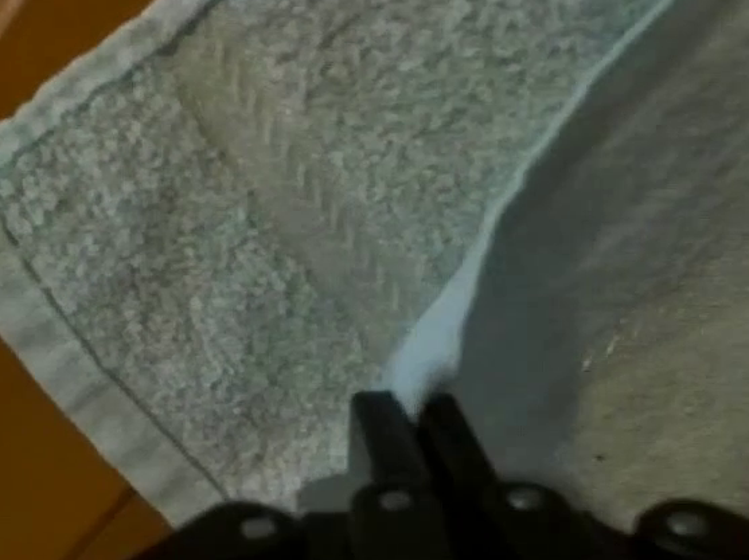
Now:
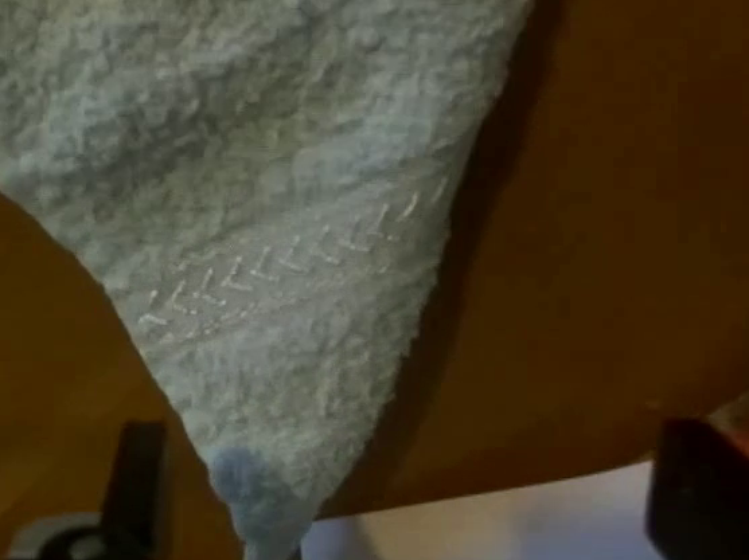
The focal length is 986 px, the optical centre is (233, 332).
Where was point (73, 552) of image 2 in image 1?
on the gripper
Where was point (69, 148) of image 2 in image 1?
out of view
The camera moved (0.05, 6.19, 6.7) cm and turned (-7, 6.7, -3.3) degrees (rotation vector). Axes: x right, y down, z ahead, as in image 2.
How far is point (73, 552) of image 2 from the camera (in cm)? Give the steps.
Same point in image 1: it moves with the camera, so can't triangulate
Depth ≈ 11.6 cm
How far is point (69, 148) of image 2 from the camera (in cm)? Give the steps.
Same point in image 1: out of view, so can't triangulate
Depth ≈ 17.4 cm
